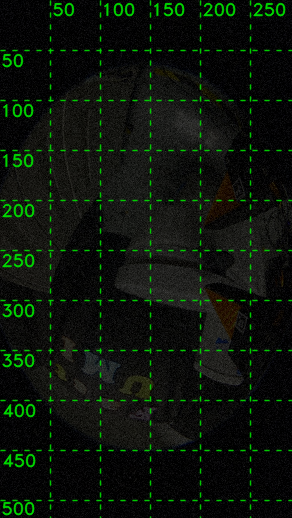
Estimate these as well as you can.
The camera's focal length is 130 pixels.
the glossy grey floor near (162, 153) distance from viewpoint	348 millimeters
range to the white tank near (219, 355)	314 millimeters
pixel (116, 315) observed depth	917 millimeters
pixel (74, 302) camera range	869 millimeters
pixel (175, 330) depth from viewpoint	953 millimeters
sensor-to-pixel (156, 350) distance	879 millimeters
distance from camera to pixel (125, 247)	1083 millimeters
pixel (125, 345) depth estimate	855 millimeters
